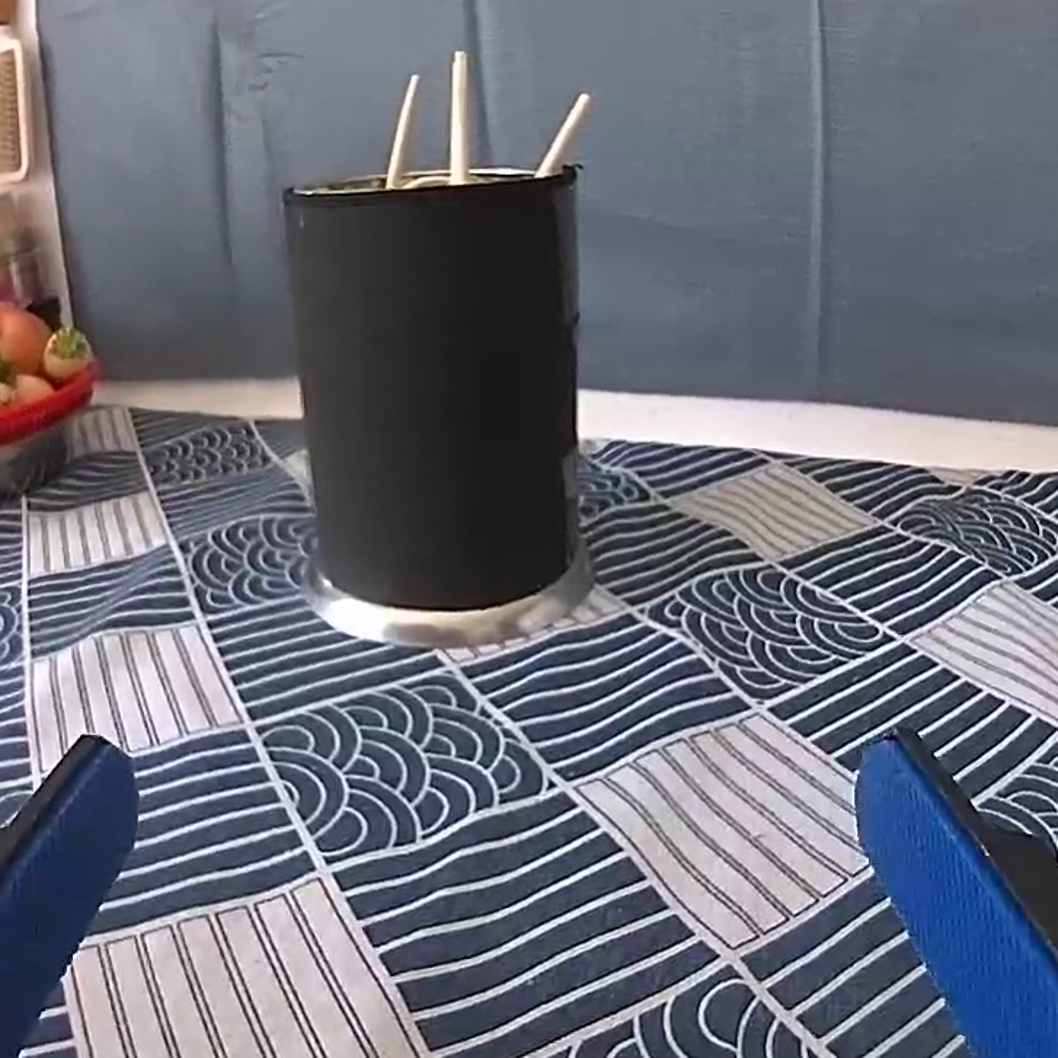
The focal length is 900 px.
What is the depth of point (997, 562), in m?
0.357
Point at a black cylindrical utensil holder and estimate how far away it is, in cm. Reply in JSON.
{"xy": [434, 300], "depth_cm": 28.3}
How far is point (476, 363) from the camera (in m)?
0.294
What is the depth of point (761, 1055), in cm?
16.1
